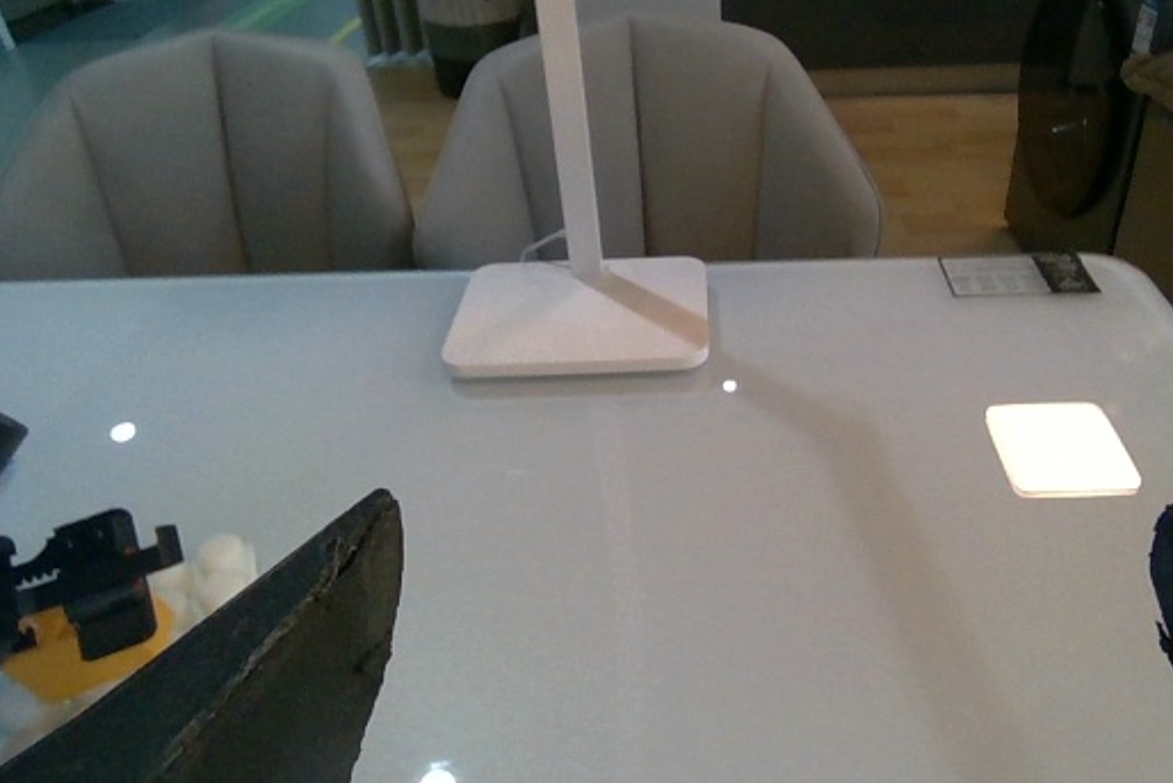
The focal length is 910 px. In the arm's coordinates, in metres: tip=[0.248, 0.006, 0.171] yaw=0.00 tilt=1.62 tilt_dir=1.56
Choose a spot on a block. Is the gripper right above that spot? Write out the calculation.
Block: at (62, 651)
Spot straight below the gripper: below the picture
Gap right in the picture ≈ -0.284 m
Gap up in the picture ≈ 0.195 m
Picture right, in the arm's axes = (cos(yaw), sin(yaw)) = (cos(0.00), sin(0.00)) = (1.000, 0.000)
Picture up, in the arm's axes = (-sin(yaw), cos(yaw)) = (0.000, 1.000)
Move = gap right · picture right + gap up · picture up = -0.284 · (1.000, 0.000) + 0.195 · (0.000, 1.000) = (-0.284, 0.195) m
Goal = tip + move = (0.248, 0.006) + (-0.284, 0.195) = (-0.036, 0.201) m
Length of the move = √((-0.284)² + 0.195²) = 0.345 m
Lined up (within 0.02 m)? 0.345 ≥ 0.02, so no
